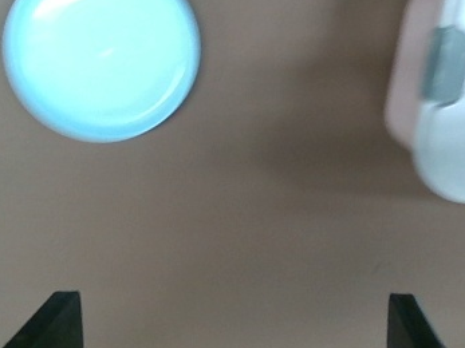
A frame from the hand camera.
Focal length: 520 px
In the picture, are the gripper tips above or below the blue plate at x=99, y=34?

below

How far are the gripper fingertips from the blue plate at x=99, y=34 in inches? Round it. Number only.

17

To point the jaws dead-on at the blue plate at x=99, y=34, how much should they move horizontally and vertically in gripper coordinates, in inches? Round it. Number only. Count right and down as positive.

-6, -5

